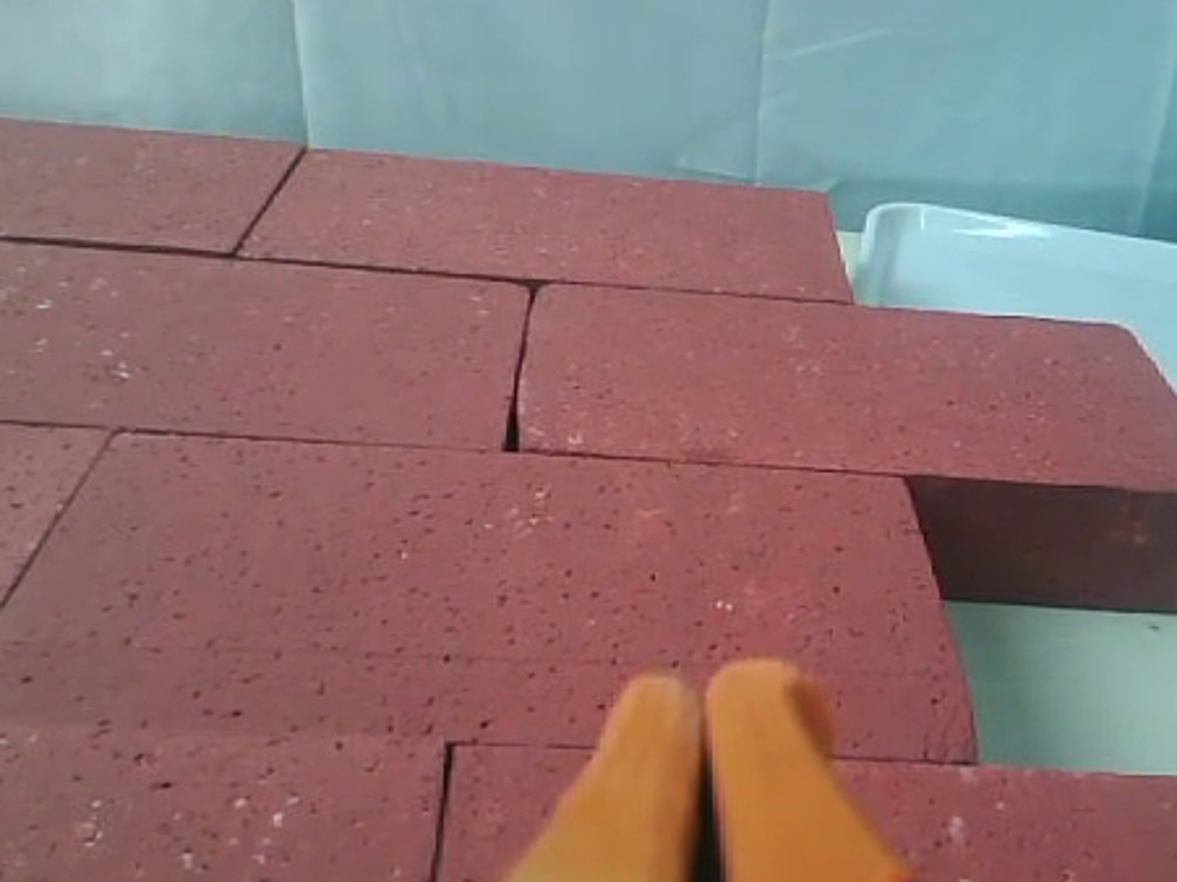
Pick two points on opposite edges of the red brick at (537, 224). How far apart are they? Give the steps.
True span ≈ 23.1 cm
Opposite edges: (274, 202), (838, 250)
Apparent span = √((838 - 274)² + (250 - 202)²) = 566 px
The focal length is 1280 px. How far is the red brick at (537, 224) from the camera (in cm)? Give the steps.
Distance from the camera = focal length · true span / apparent span = 1280 · 23.1 / 566 = 52.2 cm
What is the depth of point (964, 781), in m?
0.287
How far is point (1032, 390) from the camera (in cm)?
45.4
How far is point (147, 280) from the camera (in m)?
0.460
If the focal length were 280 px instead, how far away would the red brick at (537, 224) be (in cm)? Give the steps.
Distance from the camera = focal length · true span / apparent span = 280 · 23.1 / 566 = 11.4 cm
